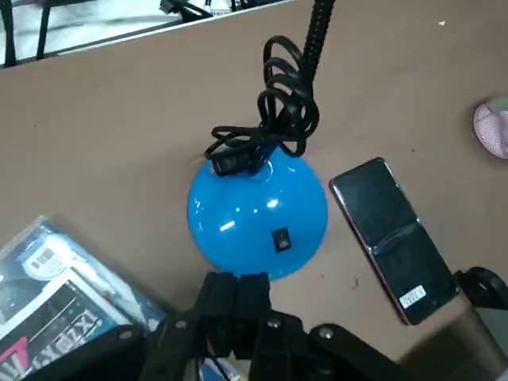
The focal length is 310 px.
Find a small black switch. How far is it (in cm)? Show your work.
Position in the image: (281, 239)
Endpoints: (279, 229), (284, 250)
Span in the image = √((284 - 279)² + (250 - 229)²) = 22 px
Physical span ≈ 1.9 cm
Distance = focal length · physical span / span in the image = 310 · 1.9 / 22 = 26.8 cm
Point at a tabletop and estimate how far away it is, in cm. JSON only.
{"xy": [119, 119], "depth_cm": 30.4}
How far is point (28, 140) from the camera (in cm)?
28.2
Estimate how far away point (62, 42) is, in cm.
31.7
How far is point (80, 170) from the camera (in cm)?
28.4
